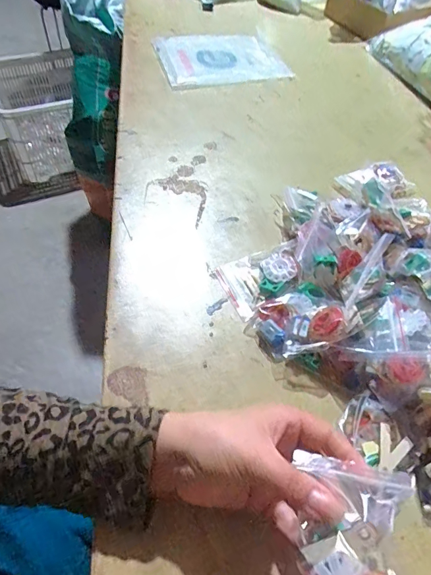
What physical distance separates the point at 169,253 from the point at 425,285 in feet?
0.96

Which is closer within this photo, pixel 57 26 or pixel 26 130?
pixel 26 130

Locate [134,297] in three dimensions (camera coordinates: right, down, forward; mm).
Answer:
(-92, 11, 448)

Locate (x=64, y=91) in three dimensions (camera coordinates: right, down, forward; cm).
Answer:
(-67.7, -88.1, 176.7)

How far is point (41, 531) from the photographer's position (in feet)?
1.45

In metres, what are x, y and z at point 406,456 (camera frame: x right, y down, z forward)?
(0.168, 0.148, 0.345)

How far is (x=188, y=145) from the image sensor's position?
0.62 meters

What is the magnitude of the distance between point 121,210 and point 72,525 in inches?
15.24

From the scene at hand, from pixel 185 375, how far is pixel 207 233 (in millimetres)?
199

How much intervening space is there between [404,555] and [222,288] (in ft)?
0.98

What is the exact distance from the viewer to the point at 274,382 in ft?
1.31

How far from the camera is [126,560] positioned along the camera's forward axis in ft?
1.00

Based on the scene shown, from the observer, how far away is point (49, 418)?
0.31m

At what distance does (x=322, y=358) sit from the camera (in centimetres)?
40.0

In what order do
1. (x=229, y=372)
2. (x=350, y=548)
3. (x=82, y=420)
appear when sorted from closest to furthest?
(x=350, y=548)
(x=82, y=420)
(x=229, y=372)

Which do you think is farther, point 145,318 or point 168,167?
point 168,167

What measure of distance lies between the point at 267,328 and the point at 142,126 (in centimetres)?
42.4

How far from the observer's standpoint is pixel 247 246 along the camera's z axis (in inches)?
19.88

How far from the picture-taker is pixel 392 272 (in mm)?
462

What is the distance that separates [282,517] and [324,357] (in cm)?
15.5

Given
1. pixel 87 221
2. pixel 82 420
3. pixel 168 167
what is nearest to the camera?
pixel 82 420

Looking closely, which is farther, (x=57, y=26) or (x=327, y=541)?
(x=57, y=26)

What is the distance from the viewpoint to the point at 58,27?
6.372ft
